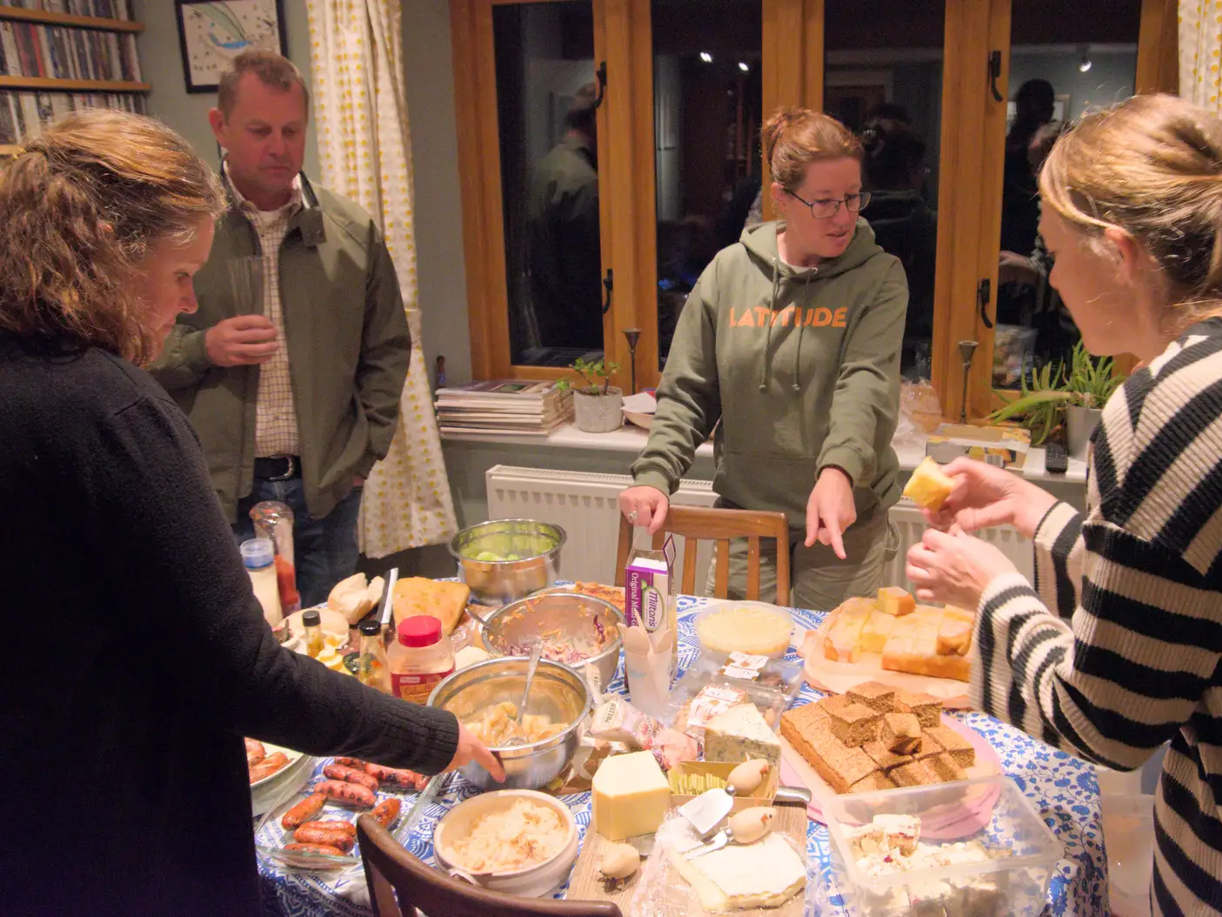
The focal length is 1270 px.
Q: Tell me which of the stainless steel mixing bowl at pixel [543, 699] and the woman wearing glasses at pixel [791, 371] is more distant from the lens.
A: The woman wearing glasses.
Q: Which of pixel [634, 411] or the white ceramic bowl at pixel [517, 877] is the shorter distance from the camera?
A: The white ceramic bowl at pixel [517, 877].
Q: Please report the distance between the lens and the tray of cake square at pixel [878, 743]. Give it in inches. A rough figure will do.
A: 68 inches.
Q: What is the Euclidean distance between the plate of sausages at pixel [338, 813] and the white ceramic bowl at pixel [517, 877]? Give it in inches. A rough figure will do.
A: 13 inches.
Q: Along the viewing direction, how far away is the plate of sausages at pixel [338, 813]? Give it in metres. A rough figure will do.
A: 1.67 metres.
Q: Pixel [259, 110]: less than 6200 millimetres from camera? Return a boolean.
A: True
